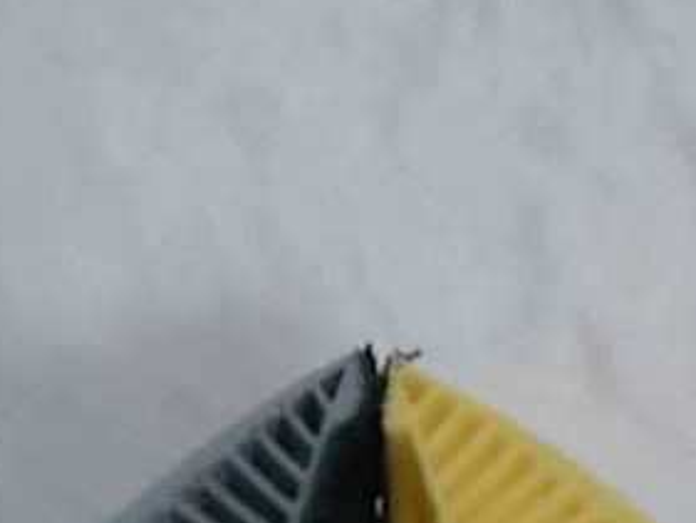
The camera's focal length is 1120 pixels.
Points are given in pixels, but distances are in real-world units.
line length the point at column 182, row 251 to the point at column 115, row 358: 1.7 cm
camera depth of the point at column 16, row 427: 15.6 cm
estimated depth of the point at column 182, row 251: 15.7 cm
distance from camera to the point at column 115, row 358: 15.7 cm
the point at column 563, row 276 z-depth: 15.1 cm
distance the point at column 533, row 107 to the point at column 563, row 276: 2.4 cm
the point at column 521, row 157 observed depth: 15.4 cm
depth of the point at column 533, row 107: 15.4 cm
